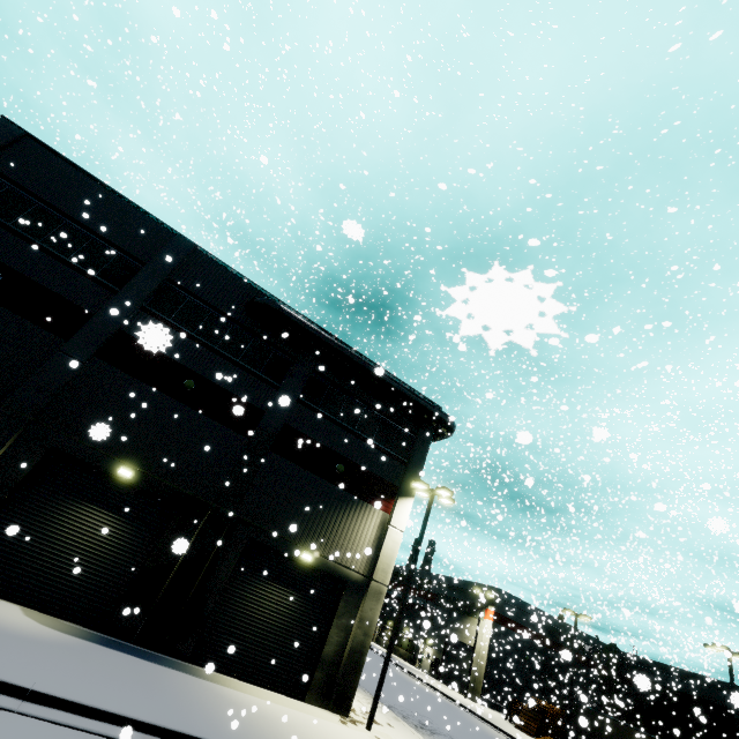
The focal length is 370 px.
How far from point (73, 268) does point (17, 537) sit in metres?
10.4

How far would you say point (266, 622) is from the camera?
15078 mm

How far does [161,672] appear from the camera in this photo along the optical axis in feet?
37.2

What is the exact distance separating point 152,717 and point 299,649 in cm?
794

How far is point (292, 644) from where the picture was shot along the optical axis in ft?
50.1

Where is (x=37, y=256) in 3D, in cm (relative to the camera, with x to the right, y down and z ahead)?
(-1349, -458, 1502)

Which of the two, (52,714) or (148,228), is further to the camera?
(148,228)

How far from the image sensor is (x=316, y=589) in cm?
1639

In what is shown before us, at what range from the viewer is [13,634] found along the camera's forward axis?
9.64 metres

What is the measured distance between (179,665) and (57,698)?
563 cm

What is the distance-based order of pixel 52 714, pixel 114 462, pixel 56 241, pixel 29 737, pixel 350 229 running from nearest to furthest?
pixel 350 229 → pixel 29 737 → pixel 52 714 → pixel 114 462 → pixel 56 241

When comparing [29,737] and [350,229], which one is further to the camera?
[29,737]

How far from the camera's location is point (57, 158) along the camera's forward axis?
16578mm

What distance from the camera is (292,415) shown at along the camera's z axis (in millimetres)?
18047

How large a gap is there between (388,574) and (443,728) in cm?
1285

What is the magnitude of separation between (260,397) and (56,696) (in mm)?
11316

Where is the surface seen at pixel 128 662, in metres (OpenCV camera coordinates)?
(-7.21, 8.76, 11.06)

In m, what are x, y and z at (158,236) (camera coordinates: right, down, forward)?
(-10.08, -6.38, 17.67)

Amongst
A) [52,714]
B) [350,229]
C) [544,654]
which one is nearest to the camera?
[350,229]

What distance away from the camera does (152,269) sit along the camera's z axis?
1684 centimetres

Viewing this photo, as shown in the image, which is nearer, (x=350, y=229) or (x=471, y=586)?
(x=350, y=229)

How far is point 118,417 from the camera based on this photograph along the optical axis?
1460cm

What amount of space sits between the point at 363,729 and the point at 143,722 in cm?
983
